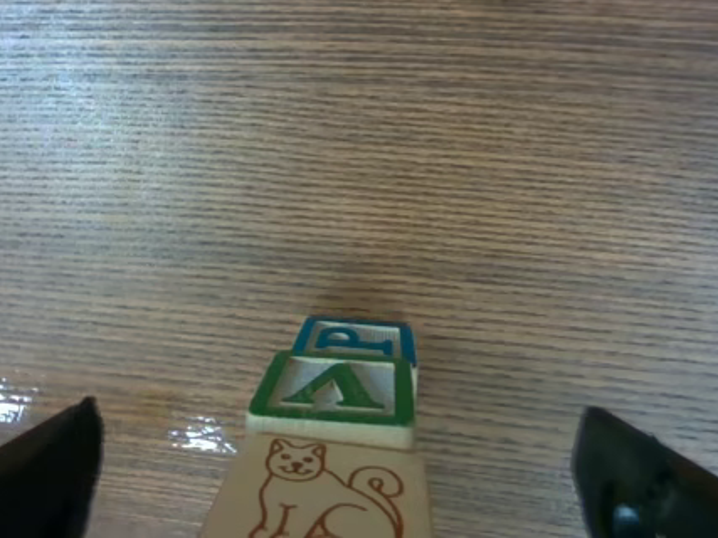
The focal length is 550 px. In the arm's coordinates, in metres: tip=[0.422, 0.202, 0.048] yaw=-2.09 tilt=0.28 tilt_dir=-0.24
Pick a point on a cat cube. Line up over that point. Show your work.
Cat cube: at (337, 397)
Going straight down, the gripper lands at: (336, 434)
Gap right in the picture ≈ 0.000 m
Gap up in the picture ≈ 0.002 m
Picture right, in the arm's axes = (cos(yaw), sin(yaw)) = (cos(-2.09), sin(-2.09)) = (-0.496, -0.868)
Picture up, in the arm's axes = (-sin(yaw), cos(yaw)) = (0.868, -0.496)
Move = gap right · picture right + gap up · picture up = 0.000 · (-0.496, -0.868) + 0.002 · (0.868, -0.496) = (0.002, -0.001) m
Target = tip + move = (0.422, 0.202) + (0.002, -0.001) = (0.424, 0.201) m
Length of the move = √(0.002² + (-0.001)²) = 0.002 m
Lined up already (within 0.02 m)? 0.002 < 0.02, so yes
